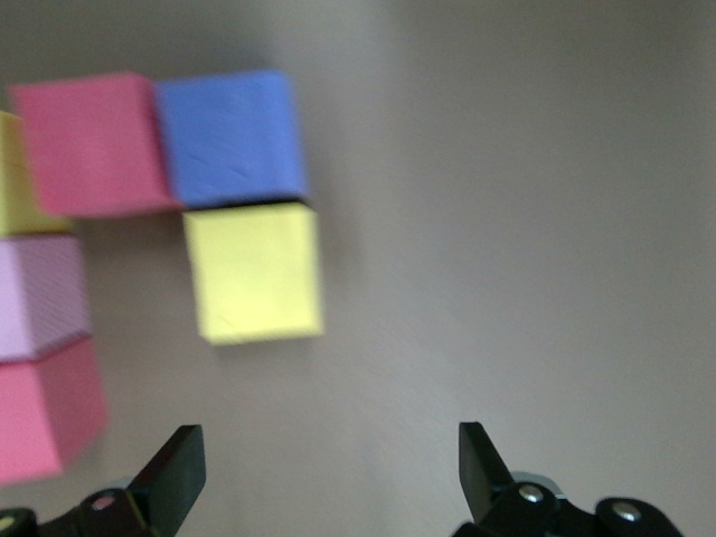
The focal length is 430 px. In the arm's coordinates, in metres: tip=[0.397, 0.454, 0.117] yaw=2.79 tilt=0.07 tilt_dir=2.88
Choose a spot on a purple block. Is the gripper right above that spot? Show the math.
Purple block: pixel (43, 297)
Going straight down, the gripper lands at: (329, 340)
Error right in the image ≈ -0.152 m
Error up in the image ≈ 0.040 m
Image right, in the arm's axes = (cos(yaw), sin(yaw)) = (cos(2.79), sin(2.79)) = (-0.939, 0.344)
Image up, in the arm's axes = (-sin(yaw), cos(yaw)) = (-0.344, -0.939)
Move = error right * image right + error up * image up = -0.152 * (-0.939, 0.344) + 0.040 * (-0.344, -0.939) = (0.129, -0.090) m
New position = tip + move = (0.397, 0.454) + (0.129, -0.090) = (0.526, 0.364) m
Length of the move = sqrt(0.129^2 + (-0.090)^2) = 0.157 m
Lined up (within 0.02 m)? 0.157 >= 0.02, so no
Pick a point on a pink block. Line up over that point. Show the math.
Pink block: pixel (91, 134)
Going straight down, the gripper lands at: (329, 340)
Error right in the image ≈ -0.112 m
Error up in the image ≈ 0.121 m
Image right, in the arm's axes = (cos(yaw), sin(yaw)) = (cos(2.79), sin(2.79)) = (-0.939, 0.344)
Image up, in the arm's axes = (-sin(yaw), cos(yaw)) = (-0.344, -0.939)
Move = error right * image right + error up * image up = -0.112 * (-0.939, 0.344) + 0.121 * (-0.344, -0.939) = (0.064, -0.152) m
New position = tip + move = (0.397, 0.454) + (0.064, -0.152) = (0.461, 0.302) m
Length of the move = sqrt(0.064^2 + (-0.152)^2) = 0.165 m
Lined up already (within 0.02 m)? 0.165 >= 0.02, so no
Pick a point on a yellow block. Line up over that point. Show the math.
Yellow block: pixel (252, 254)
Going straight down, the gripper lands at: (329, 340)
Error right in the image ≈ -0.039 m
Error up in the image ≈ 0.061 m
Image right, in the arm's axes = (cos(yaw), sin(yaw)) = (cos(2.79), sin(2.79)) = (-0.939, 0.344)
Image up, in the arm's axes = (-sin(yaw), cos(yaw)) = (-0.344, -0.939)
Move = error right * image right + error up * image up = -0.039 * (-0.939, 0.344) + 0.061 * (-0.344, -0.939) = (0.016, -0.071) m
New position = tip + move = (0.397, 0.454) + (0.016, -0.071) = (0.413, 0.383) m
Length of the move = sqrt(0.016^2 + (-0.071)^2) = 0.073 m
Lined up already (within 0.02 m)? 0.073 >= 0.02, so no
